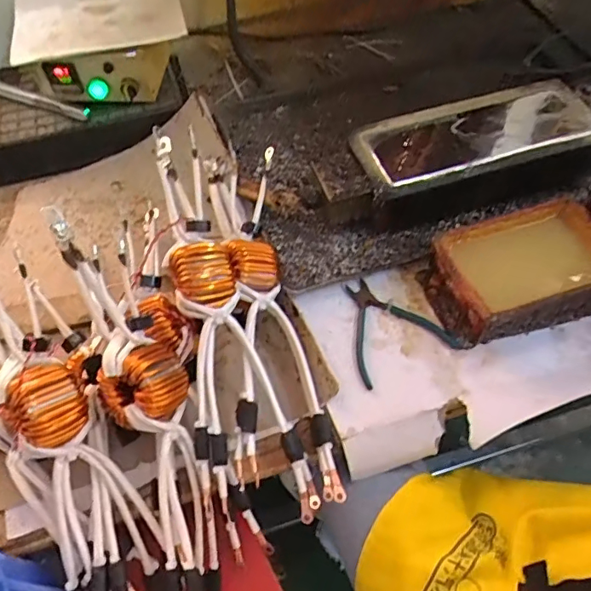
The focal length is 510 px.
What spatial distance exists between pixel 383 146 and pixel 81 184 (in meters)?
0.472

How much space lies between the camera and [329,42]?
3.037ft

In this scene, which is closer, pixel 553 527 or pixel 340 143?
pixel 553 527

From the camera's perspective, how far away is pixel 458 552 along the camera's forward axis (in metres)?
0.506

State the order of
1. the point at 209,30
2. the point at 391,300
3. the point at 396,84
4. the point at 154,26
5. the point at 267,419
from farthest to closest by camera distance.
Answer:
1. the point at 209,30
2. the point at 396,84
3. the point at 154,26
4. the point at 391,300
5. the point at 267,419

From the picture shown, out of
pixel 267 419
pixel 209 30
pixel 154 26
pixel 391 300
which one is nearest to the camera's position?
pixel 267 419

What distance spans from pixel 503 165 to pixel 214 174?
39.5 cm

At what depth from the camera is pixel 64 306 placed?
0.691 meters

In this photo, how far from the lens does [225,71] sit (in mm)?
934

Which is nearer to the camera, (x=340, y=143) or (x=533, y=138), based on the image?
(x=533, y=138)

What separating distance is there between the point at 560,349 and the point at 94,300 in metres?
0.534

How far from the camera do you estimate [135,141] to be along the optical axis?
83.5 centimetres

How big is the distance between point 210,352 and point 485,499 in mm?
350

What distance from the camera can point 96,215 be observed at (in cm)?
77.1

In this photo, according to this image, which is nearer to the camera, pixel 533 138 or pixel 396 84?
pixel 533 138

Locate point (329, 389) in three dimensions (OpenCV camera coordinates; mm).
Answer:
(38, 105, 565)

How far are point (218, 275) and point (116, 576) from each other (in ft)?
1.001

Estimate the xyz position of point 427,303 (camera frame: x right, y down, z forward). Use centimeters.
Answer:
(16.8, 1.0, 64.3)

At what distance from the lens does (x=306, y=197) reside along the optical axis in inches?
27.70

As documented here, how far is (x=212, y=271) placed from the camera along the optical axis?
56.2 cm

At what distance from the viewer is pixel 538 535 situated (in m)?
0.498

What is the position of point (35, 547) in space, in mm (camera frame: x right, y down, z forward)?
(-273, 265, 532)

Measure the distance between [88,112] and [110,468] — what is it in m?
0.567
